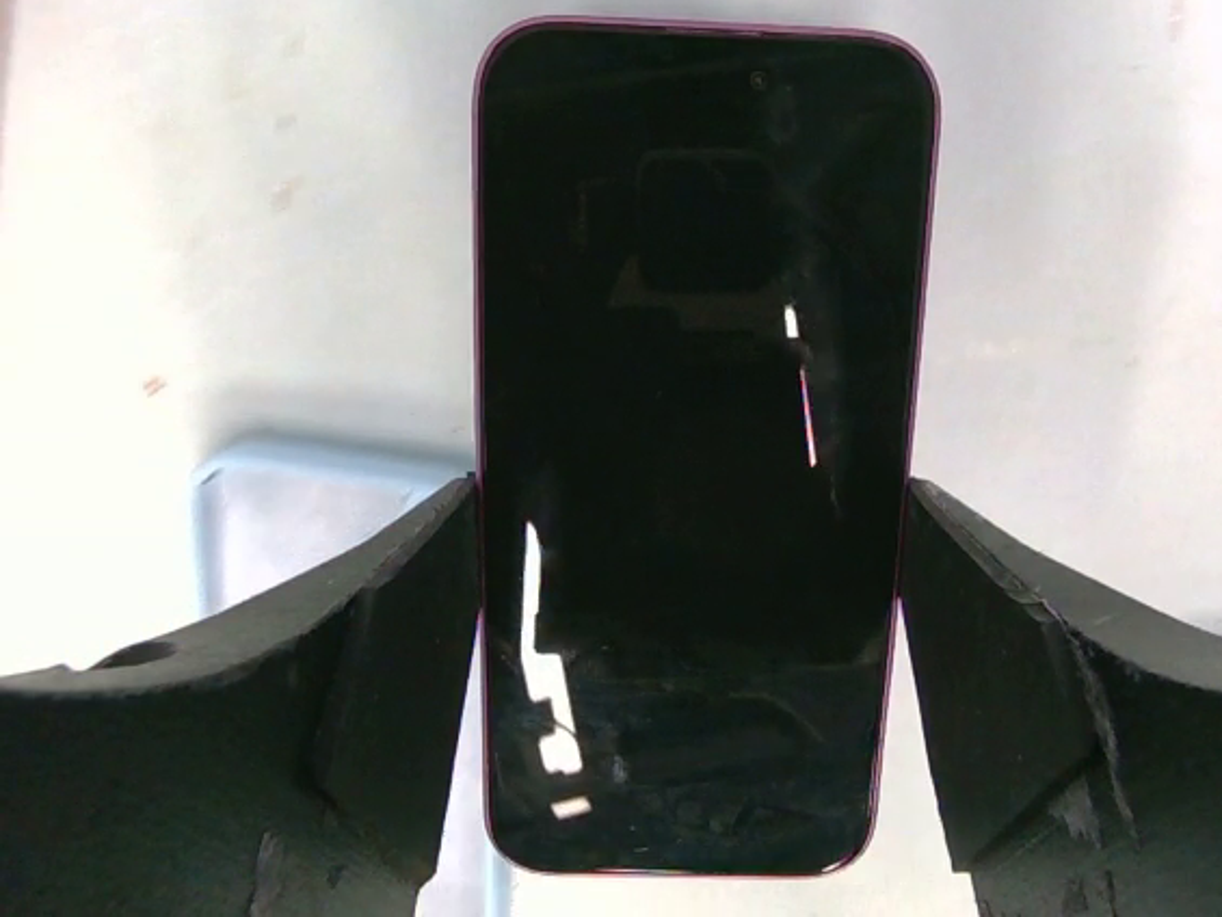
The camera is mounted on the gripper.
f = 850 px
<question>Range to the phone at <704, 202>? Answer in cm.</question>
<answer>13.1 centimetres</answer>
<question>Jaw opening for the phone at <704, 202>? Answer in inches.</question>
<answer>2.8 inches</answer>
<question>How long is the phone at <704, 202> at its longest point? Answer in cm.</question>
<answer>14.4 centimetres</answer>
